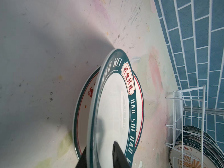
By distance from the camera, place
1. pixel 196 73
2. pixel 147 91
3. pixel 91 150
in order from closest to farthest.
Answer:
1. pixel 91 150
2. pixel 147 91
3. pixel 196 73

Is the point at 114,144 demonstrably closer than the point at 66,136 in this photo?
Yes

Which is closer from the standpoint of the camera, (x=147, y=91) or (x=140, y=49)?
(x=140, y=49)

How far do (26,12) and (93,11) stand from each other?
93 mm

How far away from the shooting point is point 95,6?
0.158 m

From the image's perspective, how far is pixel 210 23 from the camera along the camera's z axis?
15.48 inches

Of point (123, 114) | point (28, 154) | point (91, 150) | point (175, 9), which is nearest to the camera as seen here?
point (91, 150)

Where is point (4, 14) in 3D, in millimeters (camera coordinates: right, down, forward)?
(-94, -57, 77)

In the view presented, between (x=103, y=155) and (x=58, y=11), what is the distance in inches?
6.80

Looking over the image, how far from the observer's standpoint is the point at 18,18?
8.5cm

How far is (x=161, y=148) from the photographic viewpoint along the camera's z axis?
0.386 meters

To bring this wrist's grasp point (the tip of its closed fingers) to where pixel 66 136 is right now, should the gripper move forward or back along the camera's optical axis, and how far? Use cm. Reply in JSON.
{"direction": "forward", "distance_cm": 2.0}

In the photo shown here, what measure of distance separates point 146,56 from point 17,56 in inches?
11.58

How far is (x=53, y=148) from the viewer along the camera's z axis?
9.7 centimetres

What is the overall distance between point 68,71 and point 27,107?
2.24 inches

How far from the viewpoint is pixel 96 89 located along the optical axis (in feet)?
0.214

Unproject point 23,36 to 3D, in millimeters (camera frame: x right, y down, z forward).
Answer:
(-86, -43, 86)

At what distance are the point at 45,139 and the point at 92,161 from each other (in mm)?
69

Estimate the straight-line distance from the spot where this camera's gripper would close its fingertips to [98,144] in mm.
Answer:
23

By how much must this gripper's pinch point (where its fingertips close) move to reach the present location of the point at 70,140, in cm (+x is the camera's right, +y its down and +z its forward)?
(-4.3, 1.0, 2.4)

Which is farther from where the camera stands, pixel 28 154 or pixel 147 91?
pixel 147 91

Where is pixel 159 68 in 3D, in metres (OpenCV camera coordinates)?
(0.182, -0.053, 0.393)

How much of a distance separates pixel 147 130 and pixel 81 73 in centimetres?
26.5

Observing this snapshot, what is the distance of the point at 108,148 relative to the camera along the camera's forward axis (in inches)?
4.87

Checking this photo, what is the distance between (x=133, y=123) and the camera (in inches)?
7.81

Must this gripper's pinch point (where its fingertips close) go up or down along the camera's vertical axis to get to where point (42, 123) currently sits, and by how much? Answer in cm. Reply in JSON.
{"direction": "up", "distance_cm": 1.8}

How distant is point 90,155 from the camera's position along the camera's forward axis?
2.31 inches
